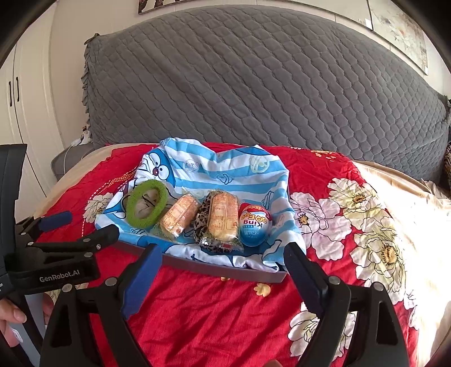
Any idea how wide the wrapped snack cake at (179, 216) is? 1.5 inches
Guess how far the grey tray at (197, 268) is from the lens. 8.4 inches
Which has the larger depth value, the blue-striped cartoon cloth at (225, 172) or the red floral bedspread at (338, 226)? the blue-striped cartoon cloth
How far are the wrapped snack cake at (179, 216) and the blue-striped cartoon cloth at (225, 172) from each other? 5.3 inches
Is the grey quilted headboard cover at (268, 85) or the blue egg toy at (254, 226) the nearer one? the blue egg toy
